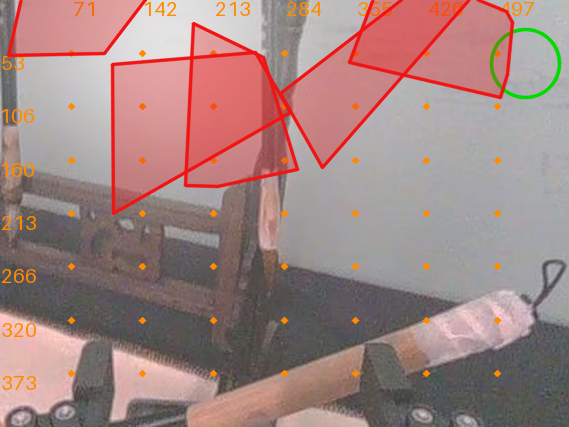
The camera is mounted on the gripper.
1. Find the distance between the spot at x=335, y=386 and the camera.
Looks like 20.6 cm.
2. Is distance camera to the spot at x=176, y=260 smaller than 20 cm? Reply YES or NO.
NO
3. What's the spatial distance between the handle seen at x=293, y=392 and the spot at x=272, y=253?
Roughly 9.2 cm.
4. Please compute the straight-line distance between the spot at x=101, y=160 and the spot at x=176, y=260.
The distance is about 10.6 cm.
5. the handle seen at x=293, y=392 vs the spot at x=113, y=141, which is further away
My answer is the spot at x=113, y=141.
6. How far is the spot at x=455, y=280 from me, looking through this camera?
46.7 cm from the camera.
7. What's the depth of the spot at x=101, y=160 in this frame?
50.3 cm from the camera.
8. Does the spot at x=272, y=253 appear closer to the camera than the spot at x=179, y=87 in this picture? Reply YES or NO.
YES
